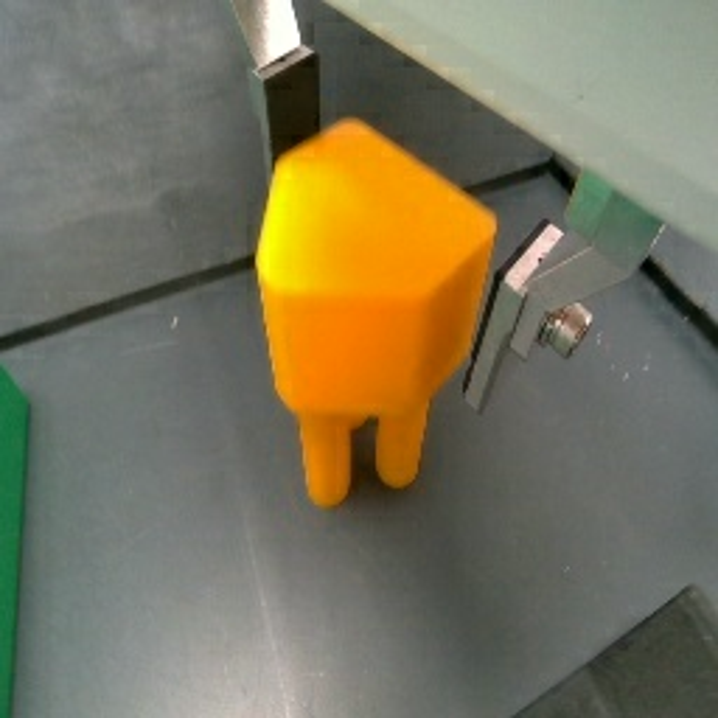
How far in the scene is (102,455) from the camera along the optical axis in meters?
0.202

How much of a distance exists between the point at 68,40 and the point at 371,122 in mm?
166

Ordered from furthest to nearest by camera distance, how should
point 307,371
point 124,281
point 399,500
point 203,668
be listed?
point 124,281 → point 399,500 → point 203,668 → point 307,371

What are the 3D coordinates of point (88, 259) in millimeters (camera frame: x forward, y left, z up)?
(236, 142, 42)

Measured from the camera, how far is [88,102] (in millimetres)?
229

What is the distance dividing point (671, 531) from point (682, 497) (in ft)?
0.052

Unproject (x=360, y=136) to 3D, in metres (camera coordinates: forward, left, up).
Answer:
(0.148, -0.003, 0.057)

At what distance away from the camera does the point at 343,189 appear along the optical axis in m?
0.133

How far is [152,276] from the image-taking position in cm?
24.5

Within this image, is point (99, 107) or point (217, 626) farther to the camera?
point (99, 107)

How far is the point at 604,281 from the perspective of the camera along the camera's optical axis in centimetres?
9.2

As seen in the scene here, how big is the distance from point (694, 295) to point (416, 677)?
0.709 feet

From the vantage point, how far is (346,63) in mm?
262

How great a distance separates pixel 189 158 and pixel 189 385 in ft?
0.321

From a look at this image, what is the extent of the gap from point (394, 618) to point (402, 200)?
0.115 metres

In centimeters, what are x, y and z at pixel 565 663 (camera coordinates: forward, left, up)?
(15.9, -7.8, -8.3)

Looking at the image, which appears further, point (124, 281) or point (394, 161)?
point (124, 281)

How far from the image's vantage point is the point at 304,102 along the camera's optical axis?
0.149 m

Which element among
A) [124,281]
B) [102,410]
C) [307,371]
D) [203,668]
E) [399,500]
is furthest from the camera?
[124,281]

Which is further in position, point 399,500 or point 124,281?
point 124,281

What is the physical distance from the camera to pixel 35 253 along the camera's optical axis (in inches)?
9.04

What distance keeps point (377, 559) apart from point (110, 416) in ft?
0.452

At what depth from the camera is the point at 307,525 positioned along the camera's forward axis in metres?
0.185
